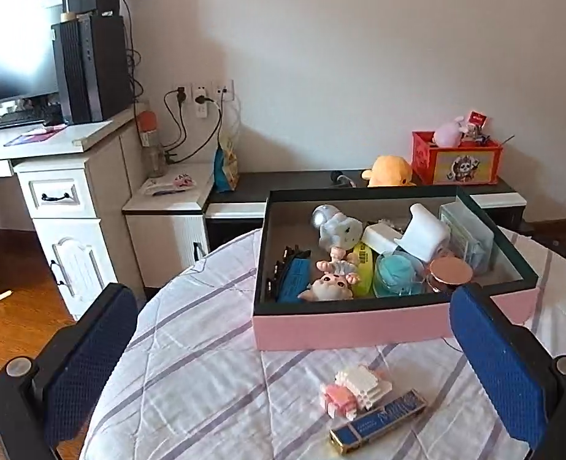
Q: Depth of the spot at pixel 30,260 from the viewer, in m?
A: 1.676m
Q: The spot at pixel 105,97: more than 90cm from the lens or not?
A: Yes
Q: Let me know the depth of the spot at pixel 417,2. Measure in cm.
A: 121.9cm
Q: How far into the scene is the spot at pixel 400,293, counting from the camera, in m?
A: 0.377m
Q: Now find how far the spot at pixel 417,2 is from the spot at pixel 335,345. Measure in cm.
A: 140.7cm
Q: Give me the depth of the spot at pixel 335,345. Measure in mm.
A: 344mm
